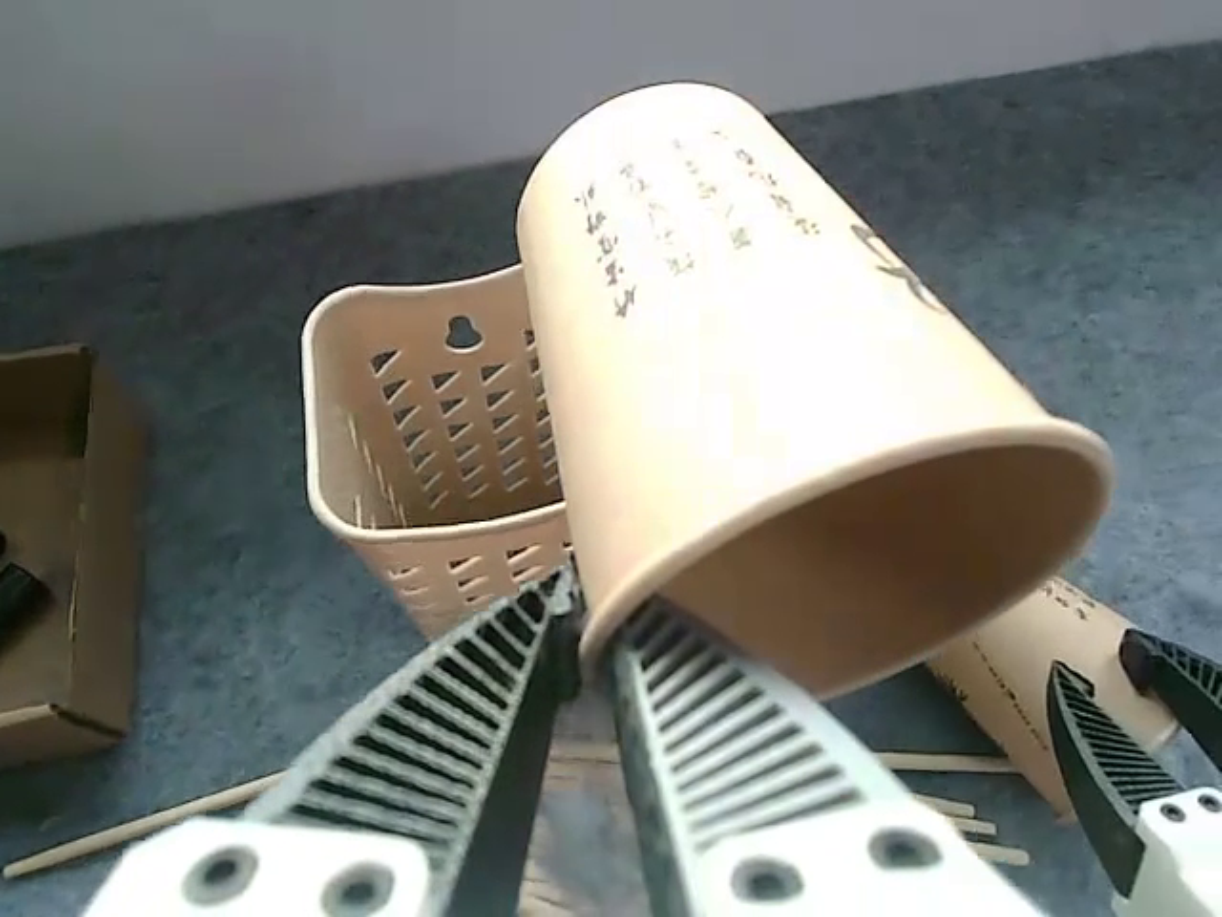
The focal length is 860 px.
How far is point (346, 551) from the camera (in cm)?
37.3
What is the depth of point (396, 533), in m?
0.205
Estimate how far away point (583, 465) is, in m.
0.125
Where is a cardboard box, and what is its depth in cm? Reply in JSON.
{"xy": [69, 428], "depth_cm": 39.7}
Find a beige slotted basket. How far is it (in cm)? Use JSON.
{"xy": [430, 449], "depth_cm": 31.2}
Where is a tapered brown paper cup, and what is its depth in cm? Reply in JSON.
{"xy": [799, 457], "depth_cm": 9.6}
